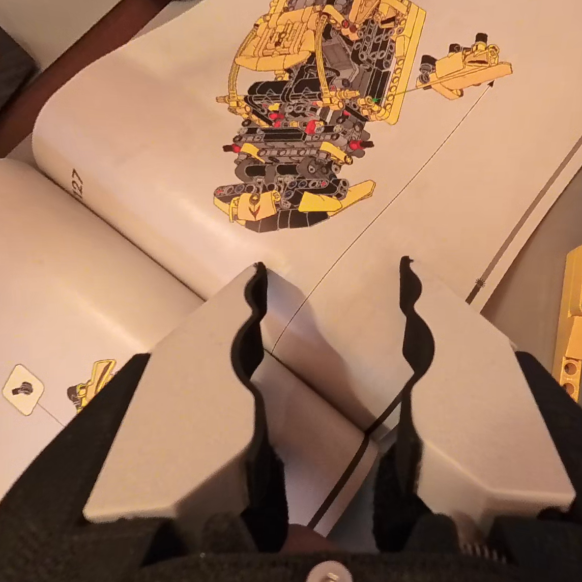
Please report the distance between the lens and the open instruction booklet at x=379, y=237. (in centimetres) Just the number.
16.6
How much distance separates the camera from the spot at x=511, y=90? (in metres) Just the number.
0.181
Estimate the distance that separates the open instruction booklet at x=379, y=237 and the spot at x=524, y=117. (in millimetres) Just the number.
91
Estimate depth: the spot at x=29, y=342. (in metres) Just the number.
0.162
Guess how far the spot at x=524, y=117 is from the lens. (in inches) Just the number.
7.0
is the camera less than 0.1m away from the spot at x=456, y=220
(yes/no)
no
